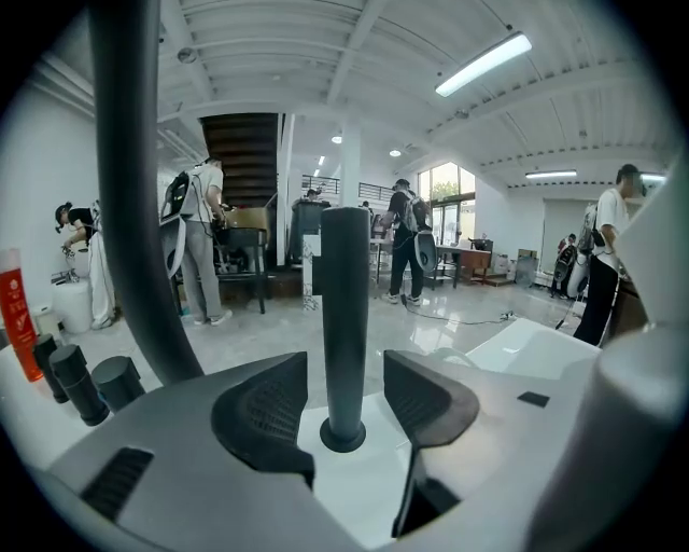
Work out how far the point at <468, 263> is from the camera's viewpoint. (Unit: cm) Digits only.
478.2
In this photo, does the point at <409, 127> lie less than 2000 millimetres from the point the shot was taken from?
no
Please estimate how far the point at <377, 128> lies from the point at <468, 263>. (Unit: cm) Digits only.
496.4
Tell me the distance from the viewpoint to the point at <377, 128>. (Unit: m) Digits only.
3.269
